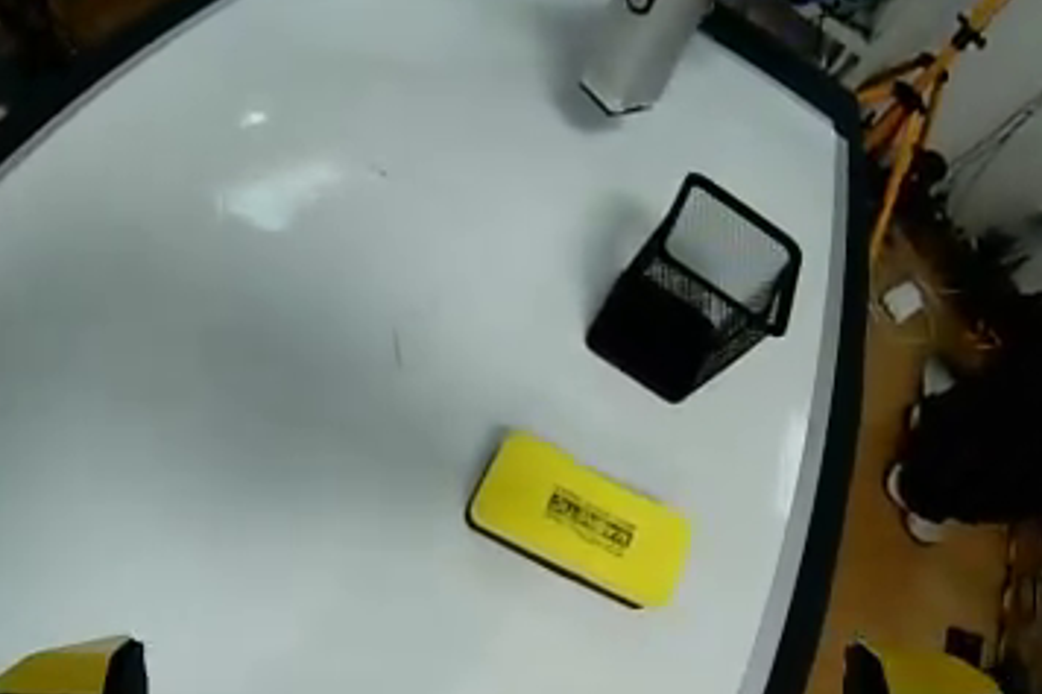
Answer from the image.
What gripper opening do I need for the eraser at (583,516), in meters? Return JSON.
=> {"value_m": 0.054}
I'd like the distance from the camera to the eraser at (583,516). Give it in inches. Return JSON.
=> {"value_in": 11.5}
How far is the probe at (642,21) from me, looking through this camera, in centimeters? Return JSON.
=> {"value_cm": 32.2}
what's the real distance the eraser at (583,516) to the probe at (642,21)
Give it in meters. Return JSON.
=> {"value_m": 0.290}
